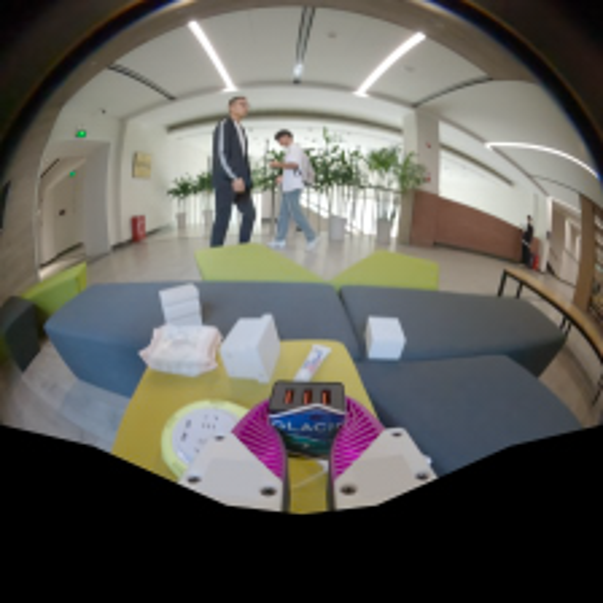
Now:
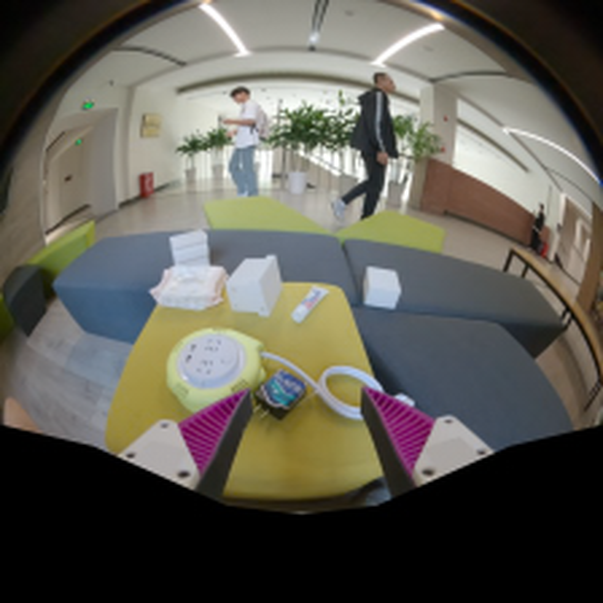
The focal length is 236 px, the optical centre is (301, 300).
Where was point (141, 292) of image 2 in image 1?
[132, 348]
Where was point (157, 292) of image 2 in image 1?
[146, 354]
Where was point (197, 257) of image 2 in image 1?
[189, 313]
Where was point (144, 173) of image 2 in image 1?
[135, 216]
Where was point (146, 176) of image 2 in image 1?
[138, 219]
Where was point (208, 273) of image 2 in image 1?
[201, 334]
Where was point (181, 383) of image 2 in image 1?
[178, 463]
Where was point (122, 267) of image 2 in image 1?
[112, 319]
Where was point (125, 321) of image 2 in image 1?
[117, 375]
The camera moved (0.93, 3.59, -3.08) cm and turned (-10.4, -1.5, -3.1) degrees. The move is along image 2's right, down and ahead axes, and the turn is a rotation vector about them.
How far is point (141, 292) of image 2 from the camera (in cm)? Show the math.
Match in image 1: (132, 348)
Lens distortion: too large to triangulate
Estimated depth ≈ 59.1 cm
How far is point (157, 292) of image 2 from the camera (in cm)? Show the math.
Match in image 1: (146, 354)
Lens distortion: too large to triangulate
Estimated depth ≈ 41.2 cm
